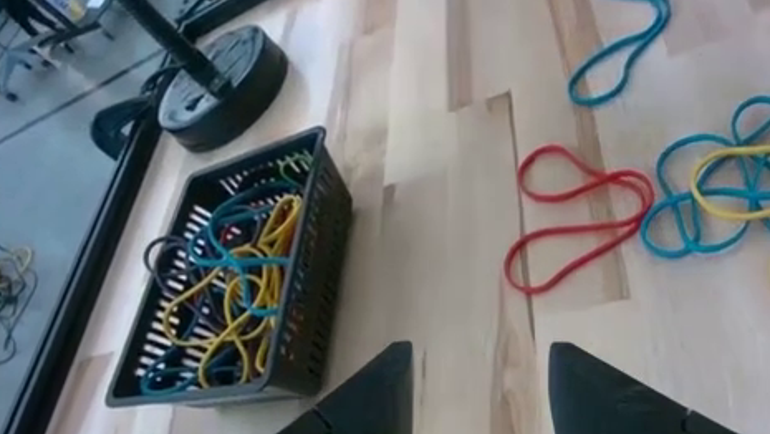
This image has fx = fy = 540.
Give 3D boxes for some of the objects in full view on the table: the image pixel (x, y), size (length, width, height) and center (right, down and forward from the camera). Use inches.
1. black plastic basket: [297, 356], [6.3, 4.4, 2.0], [-2.9, 1.6, 12.3] in

